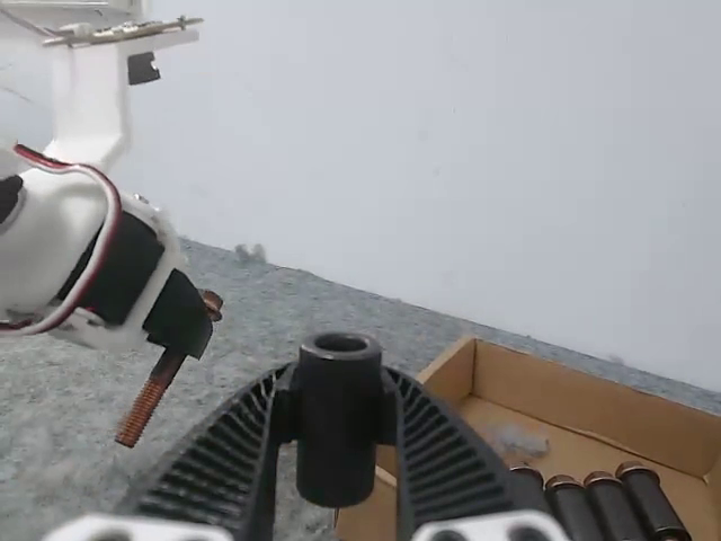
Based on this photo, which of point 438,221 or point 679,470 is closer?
point 679,470

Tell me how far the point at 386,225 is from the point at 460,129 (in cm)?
11.1

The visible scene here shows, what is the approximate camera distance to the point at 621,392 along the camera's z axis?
0.917 ft

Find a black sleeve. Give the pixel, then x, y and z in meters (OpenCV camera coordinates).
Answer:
(339, 445), at (-0.007, 0.037, 0.109)

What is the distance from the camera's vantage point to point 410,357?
1.225 ft

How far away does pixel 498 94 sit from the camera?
0.414 meters

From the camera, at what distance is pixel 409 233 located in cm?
47.4

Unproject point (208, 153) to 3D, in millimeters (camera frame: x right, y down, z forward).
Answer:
(-177, -127, 551)

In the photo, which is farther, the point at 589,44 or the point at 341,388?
the point at 589,44

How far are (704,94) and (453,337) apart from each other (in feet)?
0.830

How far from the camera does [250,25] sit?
493 millimetres

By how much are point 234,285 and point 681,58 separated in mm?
398

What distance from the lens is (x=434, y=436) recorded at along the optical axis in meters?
0.092

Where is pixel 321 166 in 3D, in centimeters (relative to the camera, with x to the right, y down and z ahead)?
(-4.9, -10.3, 49.6)

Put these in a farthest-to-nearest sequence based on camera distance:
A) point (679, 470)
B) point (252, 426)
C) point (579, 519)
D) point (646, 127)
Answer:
1. point (646, 127)
2. point (679, 470)
3. point (579, 519)
4. point (252, 426)

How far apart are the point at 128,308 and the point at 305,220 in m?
0.371

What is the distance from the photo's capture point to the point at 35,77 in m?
0.610

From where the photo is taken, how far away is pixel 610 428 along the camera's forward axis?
285 millimetres
